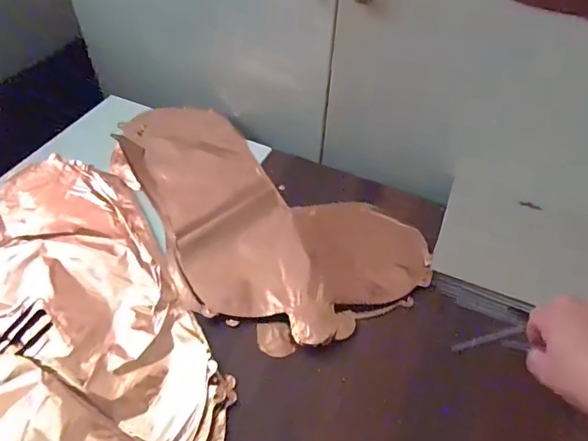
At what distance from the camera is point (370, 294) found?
1.537 feet

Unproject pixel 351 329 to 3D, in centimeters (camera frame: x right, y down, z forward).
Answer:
(5.8, 11.1, 44.6)

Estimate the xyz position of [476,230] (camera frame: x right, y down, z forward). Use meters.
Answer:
(0.249, 0.014, 0.599)

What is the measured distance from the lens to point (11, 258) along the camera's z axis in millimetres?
482

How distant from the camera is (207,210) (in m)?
0.54

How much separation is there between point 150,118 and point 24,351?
1.188 ft

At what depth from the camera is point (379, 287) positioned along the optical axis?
47.4 cm

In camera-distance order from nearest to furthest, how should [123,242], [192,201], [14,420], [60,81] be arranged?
[14,420] < [123,242] < [192,201] < [60,81]

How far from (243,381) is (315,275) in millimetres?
131

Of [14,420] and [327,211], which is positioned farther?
[327,211]

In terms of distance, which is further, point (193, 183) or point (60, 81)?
point (60, 81)

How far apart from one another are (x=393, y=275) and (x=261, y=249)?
148 millimetres

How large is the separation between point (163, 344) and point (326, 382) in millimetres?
159

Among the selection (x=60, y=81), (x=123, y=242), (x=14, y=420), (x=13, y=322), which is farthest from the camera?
(x=60, y=81)

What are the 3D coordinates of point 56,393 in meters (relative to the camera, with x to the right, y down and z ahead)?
(-0.209, 0.152, 0.386)

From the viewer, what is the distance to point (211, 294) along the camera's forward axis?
0.46 m

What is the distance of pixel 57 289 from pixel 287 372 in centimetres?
25.5

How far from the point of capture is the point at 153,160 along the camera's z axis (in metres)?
0.60

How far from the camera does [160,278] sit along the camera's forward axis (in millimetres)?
471

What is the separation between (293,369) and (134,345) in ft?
0.51

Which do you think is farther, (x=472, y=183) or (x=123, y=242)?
(x=472, y=183)

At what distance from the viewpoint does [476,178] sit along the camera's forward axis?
58.3 cm

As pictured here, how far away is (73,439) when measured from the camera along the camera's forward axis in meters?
0.36
